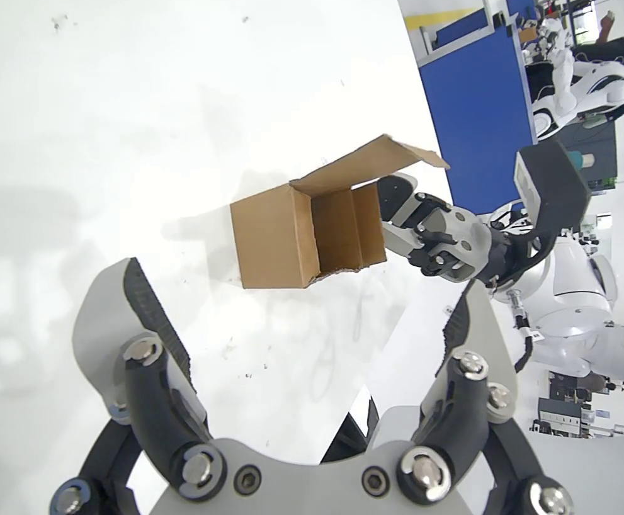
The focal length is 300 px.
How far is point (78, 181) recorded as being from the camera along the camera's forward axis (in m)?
0.192

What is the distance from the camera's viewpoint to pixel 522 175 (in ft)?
0.776

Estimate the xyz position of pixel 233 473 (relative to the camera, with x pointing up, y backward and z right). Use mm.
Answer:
(-42, -56, -15)

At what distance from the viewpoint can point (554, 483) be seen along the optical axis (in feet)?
0.208

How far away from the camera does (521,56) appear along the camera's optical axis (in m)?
0.956

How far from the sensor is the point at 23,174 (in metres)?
0.171

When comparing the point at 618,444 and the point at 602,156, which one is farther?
the point at 602,156

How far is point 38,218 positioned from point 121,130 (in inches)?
3.26

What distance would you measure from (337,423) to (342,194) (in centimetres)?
28.2

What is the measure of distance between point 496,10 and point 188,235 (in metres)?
2.379

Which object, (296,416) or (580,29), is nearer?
(296,416)

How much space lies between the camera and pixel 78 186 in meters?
0.192

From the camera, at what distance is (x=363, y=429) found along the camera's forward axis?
945 millimetres

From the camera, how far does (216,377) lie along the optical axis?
254 millimetres

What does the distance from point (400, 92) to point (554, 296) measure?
17.08 inches

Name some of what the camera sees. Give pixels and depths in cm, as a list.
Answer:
- carton [277,238]: 24.4 cm

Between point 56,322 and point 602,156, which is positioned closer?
point 56,322

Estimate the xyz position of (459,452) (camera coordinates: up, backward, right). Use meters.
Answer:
(-0.041, -0.061, 0.031)
